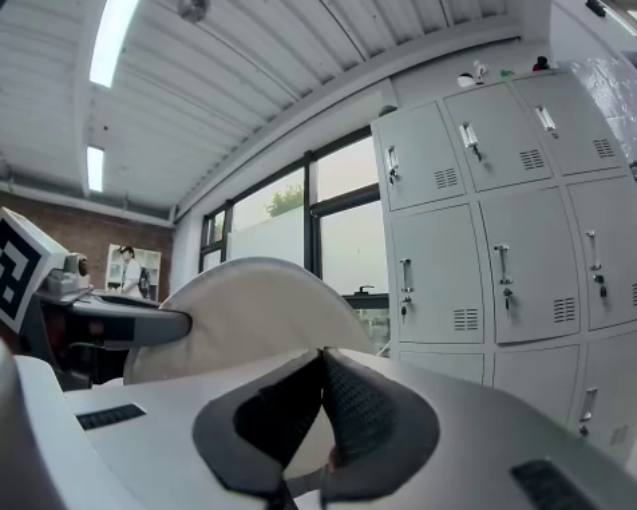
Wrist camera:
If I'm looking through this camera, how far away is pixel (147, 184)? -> 9.5 feet.
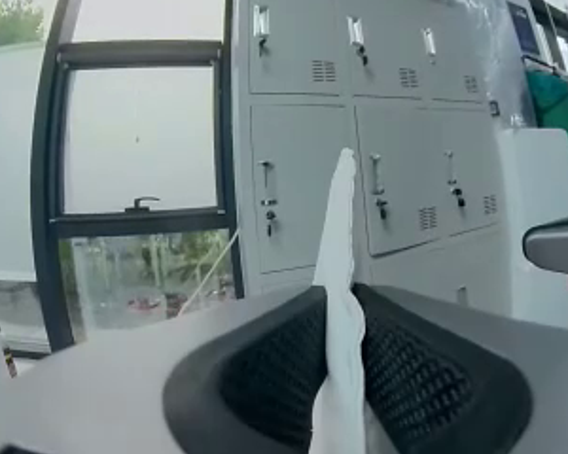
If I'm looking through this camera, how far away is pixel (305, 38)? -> 2.3 feet.
